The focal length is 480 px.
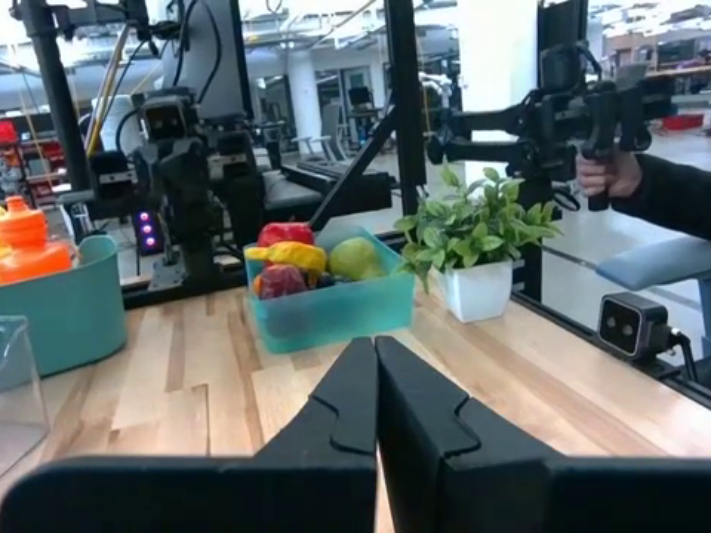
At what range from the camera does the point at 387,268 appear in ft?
2.04

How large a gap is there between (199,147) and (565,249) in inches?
108.33

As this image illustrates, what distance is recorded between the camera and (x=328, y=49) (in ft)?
14.42

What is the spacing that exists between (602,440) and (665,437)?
4.2cm

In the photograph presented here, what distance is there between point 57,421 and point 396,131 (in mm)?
602

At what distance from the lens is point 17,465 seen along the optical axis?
0.38 metres

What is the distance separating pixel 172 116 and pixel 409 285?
33.9cm

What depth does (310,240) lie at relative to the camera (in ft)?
2.20

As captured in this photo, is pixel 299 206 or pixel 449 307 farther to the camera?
pixel 299 206

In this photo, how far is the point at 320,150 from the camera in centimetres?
456.9

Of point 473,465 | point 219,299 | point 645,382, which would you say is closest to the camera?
point 473,465

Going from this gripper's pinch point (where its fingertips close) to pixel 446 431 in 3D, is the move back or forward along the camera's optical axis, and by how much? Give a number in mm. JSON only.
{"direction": "back", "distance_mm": 45}

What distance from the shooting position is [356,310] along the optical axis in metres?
0.53

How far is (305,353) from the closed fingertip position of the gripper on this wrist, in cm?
41.5

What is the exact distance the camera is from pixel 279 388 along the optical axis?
452 mm

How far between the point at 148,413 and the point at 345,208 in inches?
25.54

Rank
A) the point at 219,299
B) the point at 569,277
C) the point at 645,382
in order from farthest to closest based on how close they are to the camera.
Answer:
1. the point at 569,277
2. the point at 219,299
3. the point at 645,382

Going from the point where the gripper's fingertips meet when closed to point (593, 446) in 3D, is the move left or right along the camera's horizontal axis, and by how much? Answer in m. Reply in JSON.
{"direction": "right", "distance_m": 0.160}

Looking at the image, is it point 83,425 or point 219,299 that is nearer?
point 83,425

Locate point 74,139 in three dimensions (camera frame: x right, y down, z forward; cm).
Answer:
(-61.2, -27.6, 101.2)

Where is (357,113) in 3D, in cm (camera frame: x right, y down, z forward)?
(1.4, -144.0, 452.4)

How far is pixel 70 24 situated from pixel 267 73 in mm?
3595

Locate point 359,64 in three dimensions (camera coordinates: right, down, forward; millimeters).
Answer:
(28, -1869, 4447)

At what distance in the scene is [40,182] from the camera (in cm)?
446.5

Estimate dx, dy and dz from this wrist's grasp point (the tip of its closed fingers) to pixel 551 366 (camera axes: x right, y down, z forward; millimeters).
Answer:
(171, 70, 329)

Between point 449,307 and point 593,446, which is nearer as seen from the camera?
point 593,446

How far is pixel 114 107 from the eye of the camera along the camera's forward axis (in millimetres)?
1087
